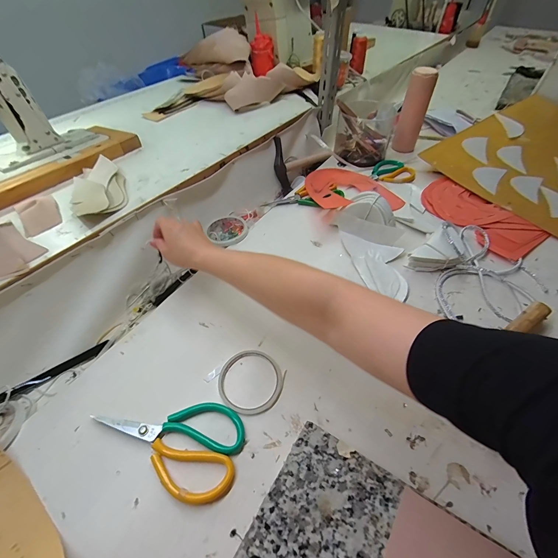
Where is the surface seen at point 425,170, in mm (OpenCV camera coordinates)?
(391, -289, 793)

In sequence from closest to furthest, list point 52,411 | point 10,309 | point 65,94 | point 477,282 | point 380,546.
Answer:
point 380,546
point 52,411
point 10,309
point 477,282
point 65,94

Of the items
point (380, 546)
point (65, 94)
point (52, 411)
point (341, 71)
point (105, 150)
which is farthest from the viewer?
point (65, 94)

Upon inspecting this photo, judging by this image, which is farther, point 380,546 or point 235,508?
point 235,508

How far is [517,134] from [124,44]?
77.84 inches

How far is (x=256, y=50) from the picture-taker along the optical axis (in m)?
0.955

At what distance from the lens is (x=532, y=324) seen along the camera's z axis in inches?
17.65

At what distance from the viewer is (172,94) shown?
93.3 cm

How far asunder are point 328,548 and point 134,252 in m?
0.500

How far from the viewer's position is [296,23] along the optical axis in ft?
3.195

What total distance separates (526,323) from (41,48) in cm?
224.5

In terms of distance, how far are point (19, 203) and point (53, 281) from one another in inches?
7.41

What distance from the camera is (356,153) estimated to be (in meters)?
0.800

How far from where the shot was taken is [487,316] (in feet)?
1.614

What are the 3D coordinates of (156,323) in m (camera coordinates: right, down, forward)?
(-0.198, 0.072, 0.482)

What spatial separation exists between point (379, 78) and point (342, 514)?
1.252 meters

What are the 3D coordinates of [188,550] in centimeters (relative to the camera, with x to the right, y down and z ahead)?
(-9.3, 27.8, 30.4)

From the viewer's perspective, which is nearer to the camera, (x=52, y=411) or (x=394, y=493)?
(x=394, y=493)

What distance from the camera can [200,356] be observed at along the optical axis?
1.466ft

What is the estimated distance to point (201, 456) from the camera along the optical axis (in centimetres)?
35.3

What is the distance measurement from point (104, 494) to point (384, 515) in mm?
307

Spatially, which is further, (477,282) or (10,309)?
(477,282)

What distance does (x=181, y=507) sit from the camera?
324mm
